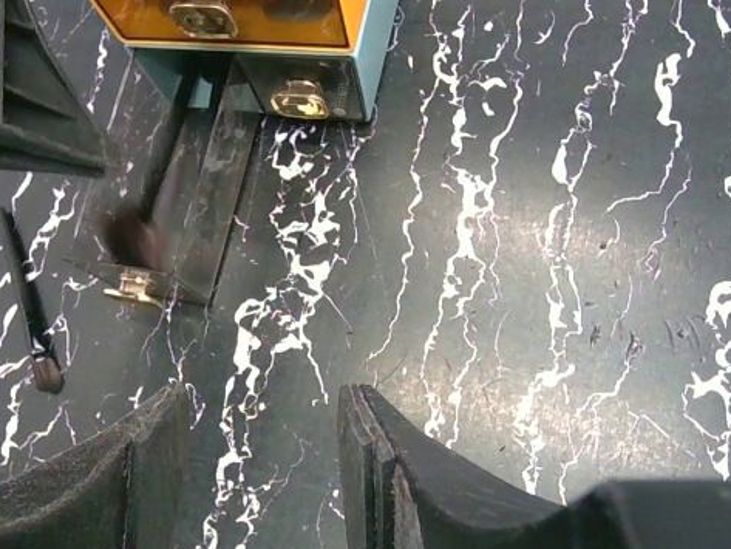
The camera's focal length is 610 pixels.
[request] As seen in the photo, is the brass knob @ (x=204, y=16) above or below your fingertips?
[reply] above
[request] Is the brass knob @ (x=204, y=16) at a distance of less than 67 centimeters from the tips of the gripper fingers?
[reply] yes
